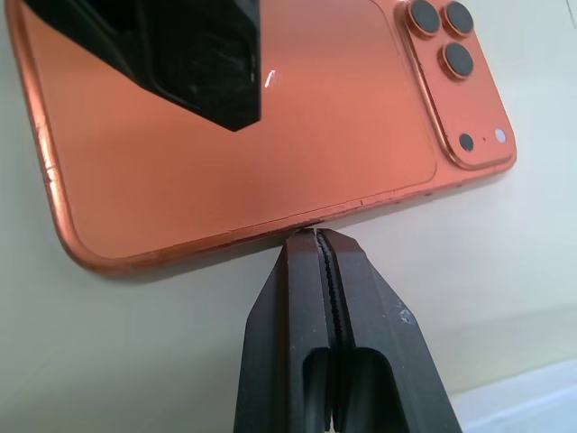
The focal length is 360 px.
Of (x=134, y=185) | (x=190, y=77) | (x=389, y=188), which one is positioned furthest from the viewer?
(x=389, y=188)

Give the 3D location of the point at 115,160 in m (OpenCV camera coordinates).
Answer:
(-0.038, -0.013, 0.080)

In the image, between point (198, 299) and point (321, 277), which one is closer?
point (321, 277)

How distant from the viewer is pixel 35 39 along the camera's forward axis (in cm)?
8.3

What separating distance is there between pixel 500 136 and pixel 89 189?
144mm

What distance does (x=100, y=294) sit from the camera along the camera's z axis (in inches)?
3.37

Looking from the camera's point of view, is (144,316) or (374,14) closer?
(144,316)

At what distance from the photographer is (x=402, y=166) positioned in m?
0.113

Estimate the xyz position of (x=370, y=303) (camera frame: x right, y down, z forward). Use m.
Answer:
(0.016, 0.016, 0.065)

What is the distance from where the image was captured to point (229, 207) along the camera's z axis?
0.086 meters

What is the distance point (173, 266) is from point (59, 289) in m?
0.028

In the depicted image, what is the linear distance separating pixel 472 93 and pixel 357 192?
7.7 cm

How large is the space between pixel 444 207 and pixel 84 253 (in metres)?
0.118

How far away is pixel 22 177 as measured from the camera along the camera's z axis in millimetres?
83

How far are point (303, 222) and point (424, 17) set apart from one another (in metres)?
0.100

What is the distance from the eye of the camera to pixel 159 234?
0.081 m

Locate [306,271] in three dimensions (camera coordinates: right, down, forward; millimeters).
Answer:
(5, 11, 72)

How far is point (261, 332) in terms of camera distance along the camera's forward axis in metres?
0.063

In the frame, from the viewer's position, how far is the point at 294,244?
0.082m

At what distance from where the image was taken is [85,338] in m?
0.085

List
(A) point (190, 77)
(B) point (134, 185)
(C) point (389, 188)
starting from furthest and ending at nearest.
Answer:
(C) point (389, 188)
(B) point (134, 185)
(A) point (190, 77)

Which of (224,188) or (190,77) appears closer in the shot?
(190,77)

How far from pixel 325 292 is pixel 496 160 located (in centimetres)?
10.6
